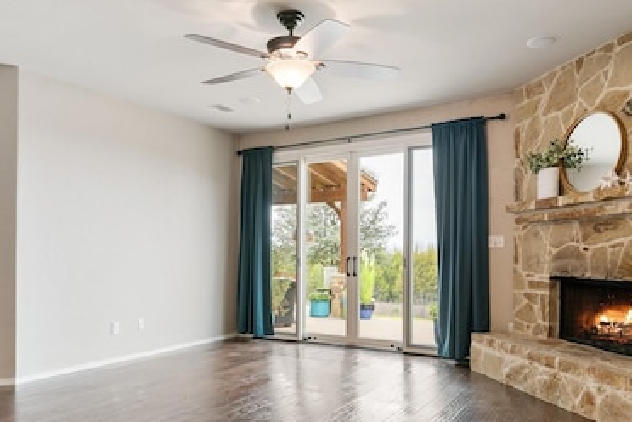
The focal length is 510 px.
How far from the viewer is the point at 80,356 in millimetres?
5210

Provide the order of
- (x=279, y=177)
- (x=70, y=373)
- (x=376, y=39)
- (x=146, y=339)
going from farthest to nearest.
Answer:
(x=279, y=177) → (x=146, y=339) → (x=70, y=373) → (x=376, y=39)

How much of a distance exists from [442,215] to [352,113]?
167 centimetres

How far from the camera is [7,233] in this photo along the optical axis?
470 cm

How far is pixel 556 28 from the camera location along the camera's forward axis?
3939 millimetres

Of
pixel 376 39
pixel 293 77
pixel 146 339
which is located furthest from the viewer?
pixel 146 339

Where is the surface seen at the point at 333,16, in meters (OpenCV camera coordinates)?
(0.13, -1.36, 3.70)

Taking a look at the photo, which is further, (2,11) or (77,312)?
(77,312)

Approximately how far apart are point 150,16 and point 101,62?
118cm

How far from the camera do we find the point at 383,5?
357 cm

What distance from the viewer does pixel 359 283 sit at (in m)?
6.42

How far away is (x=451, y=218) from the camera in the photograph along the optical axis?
5718 millimetres

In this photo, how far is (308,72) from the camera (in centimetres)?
350

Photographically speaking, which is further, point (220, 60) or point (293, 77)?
point (220, 60)

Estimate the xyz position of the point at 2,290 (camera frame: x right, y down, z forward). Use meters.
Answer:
(-2.85, 0.73, 4.62)

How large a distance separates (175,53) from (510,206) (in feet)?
11.3

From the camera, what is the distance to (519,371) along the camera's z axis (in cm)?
445

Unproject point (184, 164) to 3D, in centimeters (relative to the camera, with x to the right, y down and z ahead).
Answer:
(-170, -59, 665)

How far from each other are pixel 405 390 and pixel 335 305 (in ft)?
7.74

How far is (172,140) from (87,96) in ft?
3.97

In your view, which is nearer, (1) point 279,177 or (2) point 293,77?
(2) point 293,77

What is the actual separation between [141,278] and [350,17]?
152 inches

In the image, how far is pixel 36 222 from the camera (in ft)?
16.1
